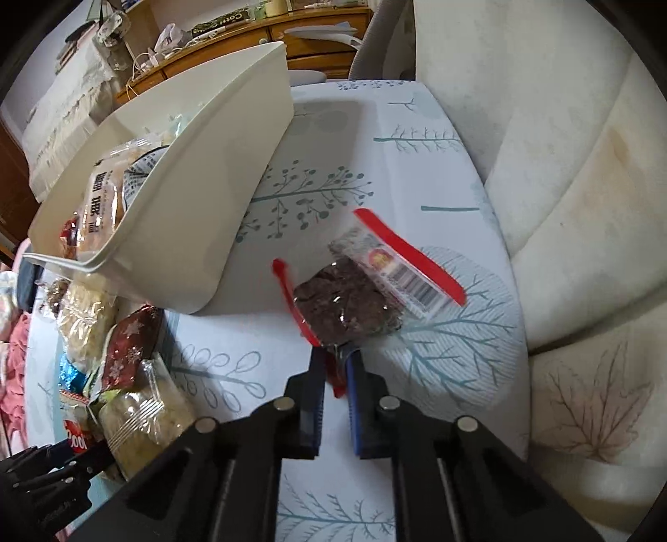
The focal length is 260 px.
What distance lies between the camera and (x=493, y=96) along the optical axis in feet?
0.544

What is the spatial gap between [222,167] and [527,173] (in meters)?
0.181

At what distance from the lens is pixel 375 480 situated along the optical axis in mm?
103

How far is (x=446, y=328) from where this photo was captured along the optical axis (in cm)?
13.0

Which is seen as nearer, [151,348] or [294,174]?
[151,348]

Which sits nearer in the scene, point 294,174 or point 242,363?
point 242,363

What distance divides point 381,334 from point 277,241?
0.293ft

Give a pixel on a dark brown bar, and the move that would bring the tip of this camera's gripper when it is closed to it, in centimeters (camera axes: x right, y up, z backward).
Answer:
[350,300], offset (0.7, 2.9, -0.5)

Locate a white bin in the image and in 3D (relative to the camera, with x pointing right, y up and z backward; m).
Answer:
[175,183], at (-0.072, 0.047, -0.092)

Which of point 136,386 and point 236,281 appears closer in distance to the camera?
point 136,386

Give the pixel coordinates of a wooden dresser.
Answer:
[306,47]

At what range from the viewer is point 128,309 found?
6.33 inches

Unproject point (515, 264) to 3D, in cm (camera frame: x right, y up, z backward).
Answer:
(11.6, 1.5, -13.5)

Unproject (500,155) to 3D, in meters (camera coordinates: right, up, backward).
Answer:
(0.119, 0.095, -0.138)

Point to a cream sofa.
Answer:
(584, 208)

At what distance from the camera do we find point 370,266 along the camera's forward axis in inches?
5.88

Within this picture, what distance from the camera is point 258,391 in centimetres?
12.9

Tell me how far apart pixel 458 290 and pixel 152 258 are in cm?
15.9

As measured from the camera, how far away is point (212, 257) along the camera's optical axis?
0.456ft

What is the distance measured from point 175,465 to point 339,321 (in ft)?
0.328

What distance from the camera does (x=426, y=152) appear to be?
7.20 inches
